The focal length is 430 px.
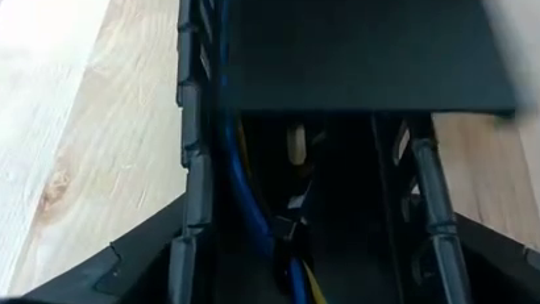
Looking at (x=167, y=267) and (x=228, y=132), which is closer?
(x=167, y=267)

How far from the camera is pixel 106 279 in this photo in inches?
2.50

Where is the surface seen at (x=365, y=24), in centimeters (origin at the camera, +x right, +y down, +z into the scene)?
(2.0, -2.7, 8.8)

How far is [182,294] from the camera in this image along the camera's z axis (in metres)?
0.07

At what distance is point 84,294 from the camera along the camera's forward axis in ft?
0.19

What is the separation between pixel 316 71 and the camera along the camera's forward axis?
8.4 cm

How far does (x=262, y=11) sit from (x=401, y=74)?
0.105ft

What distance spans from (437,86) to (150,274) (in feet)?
0.20

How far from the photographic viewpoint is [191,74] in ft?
0.28

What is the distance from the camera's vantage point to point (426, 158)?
7.9 centimetres

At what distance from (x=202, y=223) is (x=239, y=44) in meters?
0.04

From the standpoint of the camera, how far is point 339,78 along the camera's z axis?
83mm

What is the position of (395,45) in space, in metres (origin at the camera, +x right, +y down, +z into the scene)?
(0.025, -0.022, 0.086)

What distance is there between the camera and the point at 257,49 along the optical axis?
8.6cm

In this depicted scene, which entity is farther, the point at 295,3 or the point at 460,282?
the point at 295,3

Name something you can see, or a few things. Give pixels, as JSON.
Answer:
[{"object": "duct", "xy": [185, 199]}]

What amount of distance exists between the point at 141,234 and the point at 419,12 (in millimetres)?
72

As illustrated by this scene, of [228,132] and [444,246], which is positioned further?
[228,132]
